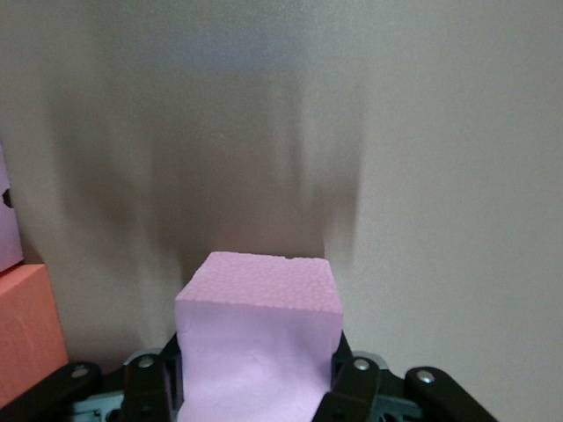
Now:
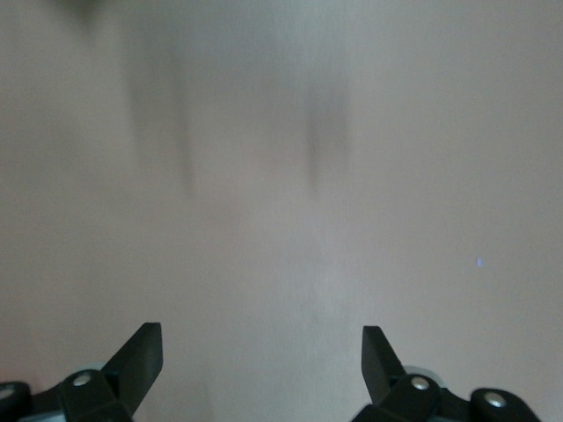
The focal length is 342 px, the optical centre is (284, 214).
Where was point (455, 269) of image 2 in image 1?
out of view
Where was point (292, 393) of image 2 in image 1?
[464, 127]
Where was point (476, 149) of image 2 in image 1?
out of view
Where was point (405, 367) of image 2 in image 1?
on the gripper
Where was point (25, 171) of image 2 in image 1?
out of view
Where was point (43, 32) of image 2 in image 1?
out of view
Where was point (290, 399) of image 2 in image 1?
[458, 141]
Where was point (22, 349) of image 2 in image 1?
out of view
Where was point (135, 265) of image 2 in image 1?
out of view
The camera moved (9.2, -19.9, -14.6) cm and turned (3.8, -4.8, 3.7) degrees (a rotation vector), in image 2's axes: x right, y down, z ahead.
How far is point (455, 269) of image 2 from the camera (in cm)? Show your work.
Match in image 1: out of view, so can't triangulate
Estimated depth ≈ 28.2 cm
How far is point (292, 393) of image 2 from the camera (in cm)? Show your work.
Match in image 1: (464, 127)
Lens distortion: small
Corrected for the turn = (464, 127) rotated by (-3.8, 4.8, -3.7) degrees = (493, 135)
Disparity in y = 135 − 393 = -258 px
Pixels from centre = 135 − 214 = -79 px
Depth = (focal length × move down − pixels from centre × move ahead) ÷ disparity = (342 × (-19.9) − (-79) × (-14.6)) ÷ (-258) = (-6805.8 − 1153.4) ÷ (-258) = -7959.2 ÷ (-258) = 30.8 cm
